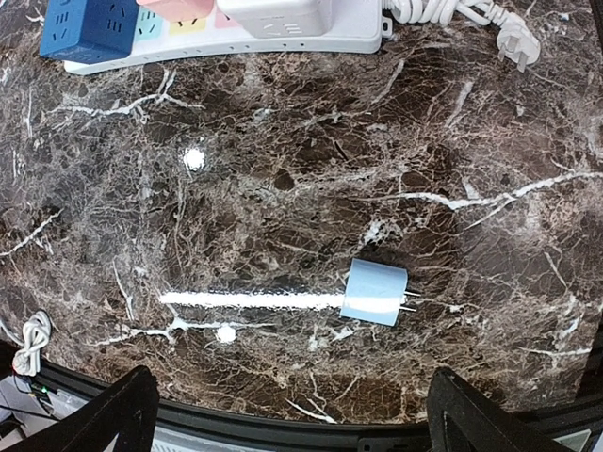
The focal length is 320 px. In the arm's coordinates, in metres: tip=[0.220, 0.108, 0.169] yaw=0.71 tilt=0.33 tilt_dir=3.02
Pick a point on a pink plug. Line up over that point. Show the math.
Pink plug: at (171, 13)
Going straight down, the gripper lands at: (341, 252)
Error right in the image ≈ -0.120 m
Error up in the image ≈ 0.187 m
Image right, in the arm's axes = (cos(yaw), sin(yaw)) = (cos(0.71), sin(0.71)) = (0.758, 0.652)
Image up, in the arm's axes = (-sin(yaw), cos(yaw)) = (-0.652, 0.758)
Move = error right × image right + error up × image up = -0.120 × (0.758, 0.652) + 0.187 × (-0.652, 0.758) = (-0.213, 0.064) m
Target = tip + move = (0.220, 0.108) + (-0.213, 0.064) = (0.007, 0.172) m
Distance to move = √((-0.213)² + 0.064²) = 0.222 m
Already lined up (within 0.02 m)? 0.222 ≥ 0.02, so no
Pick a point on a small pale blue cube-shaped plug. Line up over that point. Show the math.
Small pale blue cube-shaped plug: at (375, 287)
Going straight down, the gripper lands at: (341, 252)
Error right in the image ≈ 0.027 m
Error up in the image ≈ -0.016 m
Image right, in the arm's axes = (cos(yaw), sin(yaw)) = (cos(0.71), sin(0.71)) = (0.758, 0.652)
Image up, in the arm's axes = (-sin(yaw), cos(yaw)) = (-0.652, 0.758)
Move = error right × image right + error up × image up = 0.027 × (0.758, 0.652) + (-0.016) × (-0.652, 0.758) = (0.031, 0.005) m
Target = tip + move = (0.220, 0.108) + (0.031, 0.005) = (0.251, 0.113) m
Distance to move = √(0.031² + 0.005²) = 0.031 m
Already lined up (within 0.02 m)? 0.031 ≥ 0.02, so no
